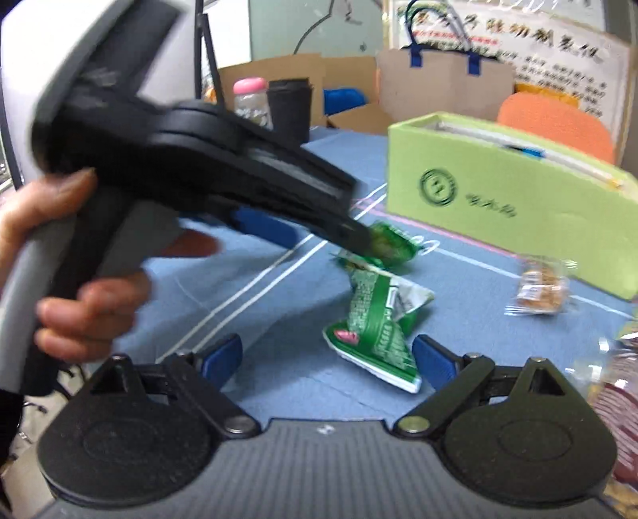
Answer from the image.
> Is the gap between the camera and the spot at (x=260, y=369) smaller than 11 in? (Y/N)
Y
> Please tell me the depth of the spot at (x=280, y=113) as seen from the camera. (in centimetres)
47.9 cm
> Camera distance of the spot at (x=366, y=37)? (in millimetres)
990 mm
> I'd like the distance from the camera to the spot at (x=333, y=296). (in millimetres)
206 mm
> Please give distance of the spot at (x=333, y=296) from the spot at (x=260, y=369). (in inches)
2.9 in
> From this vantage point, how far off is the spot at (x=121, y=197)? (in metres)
0.105 m
